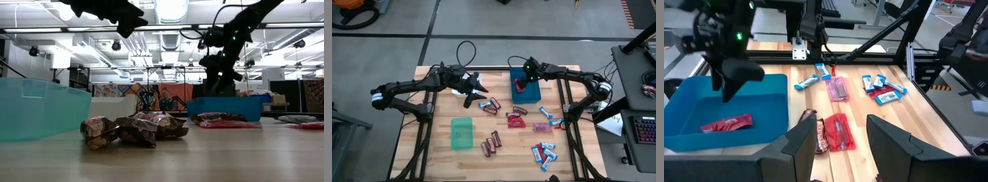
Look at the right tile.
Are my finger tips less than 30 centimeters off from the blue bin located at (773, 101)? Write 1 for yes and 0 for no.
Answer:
0
